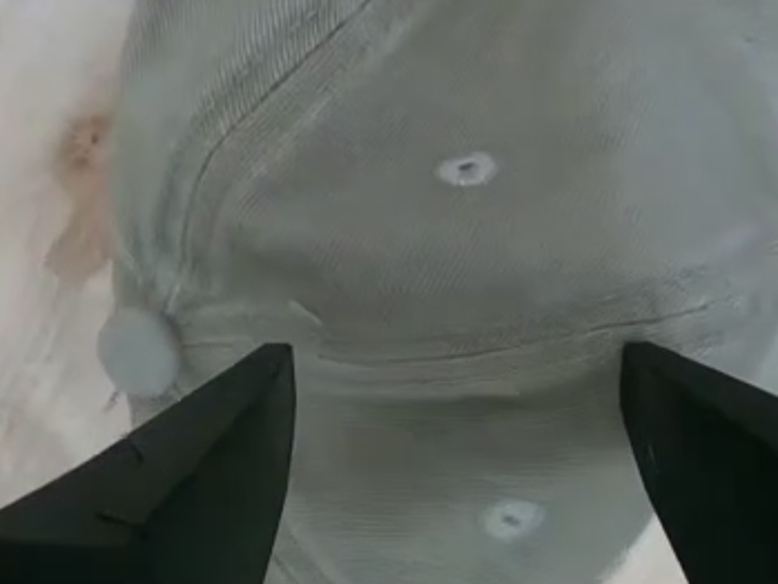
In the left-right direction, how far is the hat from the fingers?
Right 0.7in
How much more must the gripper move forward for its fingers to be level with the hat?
1.3in
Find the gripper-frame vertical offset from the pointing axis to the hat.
Up 1.2in
